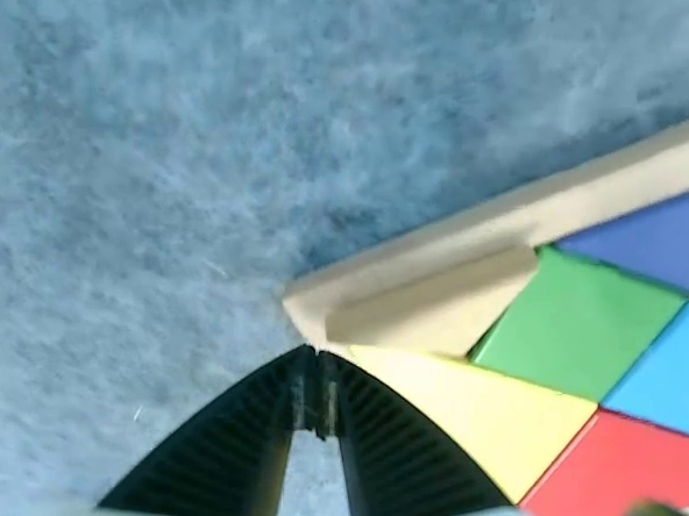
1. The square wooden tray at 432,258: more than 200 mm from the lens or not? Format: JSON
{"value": false}
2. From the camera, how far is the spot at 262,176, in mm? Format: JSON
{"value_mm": 117}
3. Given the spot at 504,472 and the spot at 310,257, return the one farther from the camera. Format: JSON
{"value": "spot at 504,472"}
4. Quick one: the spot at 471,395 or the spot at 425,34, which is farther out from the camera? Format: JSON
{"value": "spot at 471,395"}
